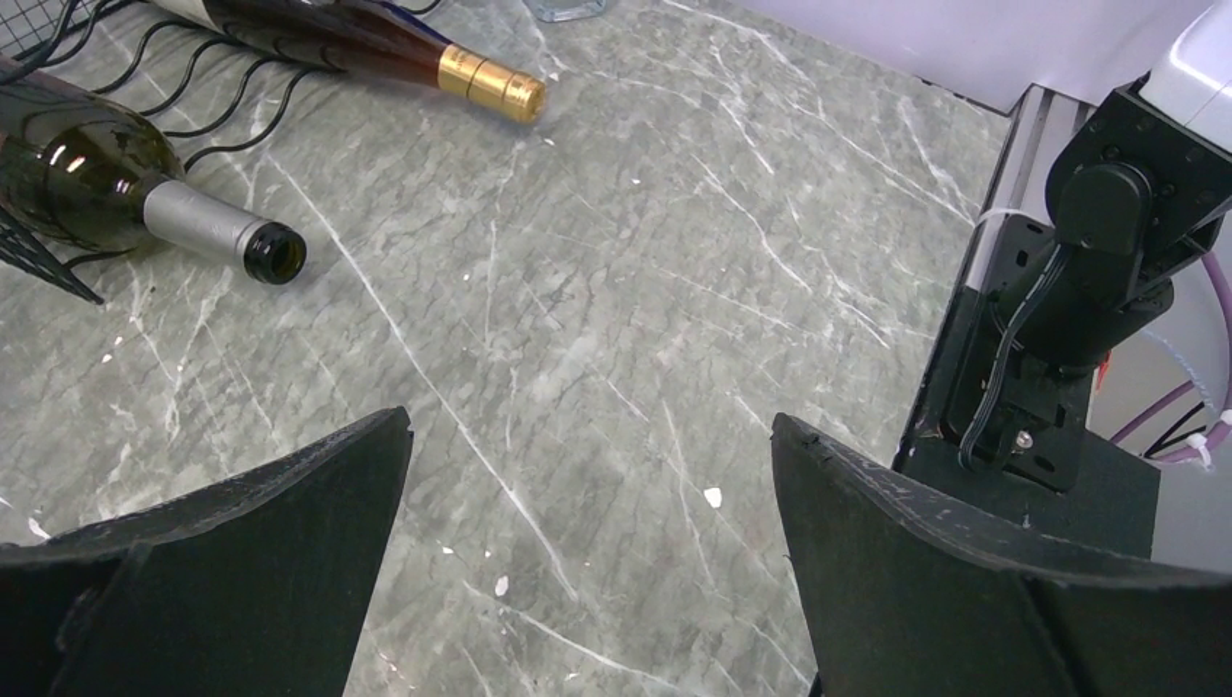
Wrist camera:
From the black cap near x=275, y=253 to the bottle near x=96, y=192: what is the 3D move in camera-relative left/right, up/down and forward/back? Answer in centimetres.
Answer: left by 8.1 cm, up by 2.8 cm and back by 0.3 cm
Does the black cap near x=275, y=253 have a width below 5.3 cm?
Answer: yes
